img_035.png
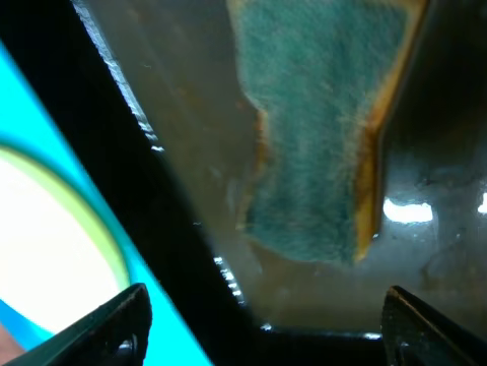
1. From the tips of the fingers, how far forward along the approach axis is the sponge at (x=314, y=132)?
2.4 centimeters
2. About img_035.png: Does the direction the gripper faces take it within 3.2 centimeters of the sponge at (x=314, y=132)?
No
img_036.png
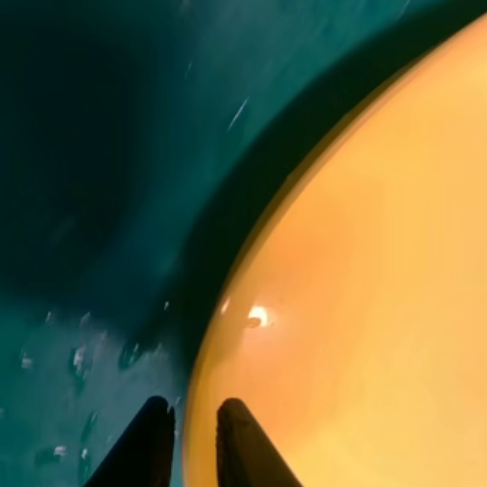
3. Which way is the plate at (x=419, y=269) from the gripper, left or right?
Right
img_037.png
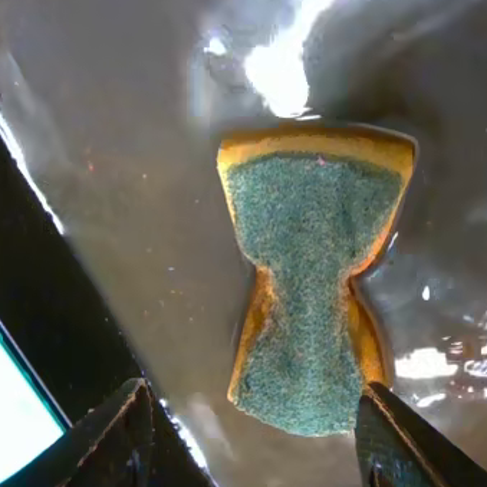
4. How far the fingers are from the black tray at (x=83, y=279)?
10.7 centimeters
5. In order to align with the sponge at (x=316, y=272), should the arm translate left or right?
Right
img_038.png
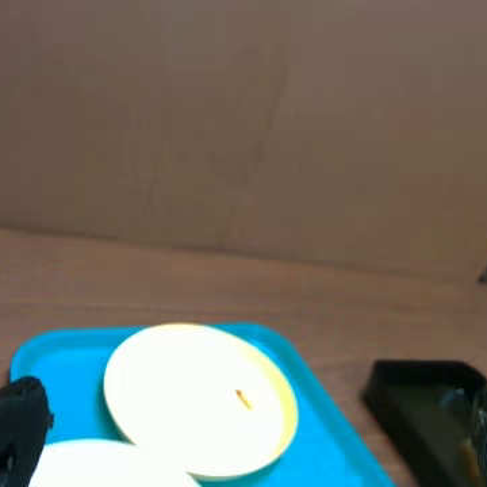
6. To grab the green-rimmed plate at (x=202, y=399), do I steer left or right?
Left
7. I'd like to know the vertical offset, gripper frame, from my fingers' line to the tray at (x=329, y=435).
Down by 29.7 centimeters
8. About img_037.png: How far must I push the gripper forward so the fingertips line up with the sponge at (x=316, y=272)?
4.1 centimeters
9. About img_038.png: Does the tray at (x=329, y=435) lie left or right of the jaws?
Right
